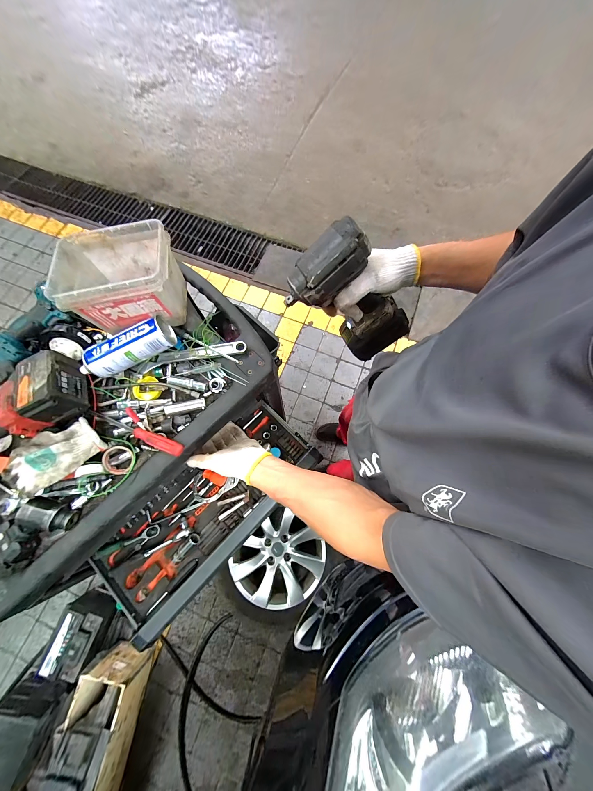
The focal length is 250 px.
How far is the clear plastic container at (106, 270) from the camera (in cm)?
49.8
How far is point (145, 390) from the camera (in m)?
0.531
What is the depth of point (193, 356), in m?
0.534
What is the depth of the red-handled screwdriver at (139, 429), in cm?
49.4
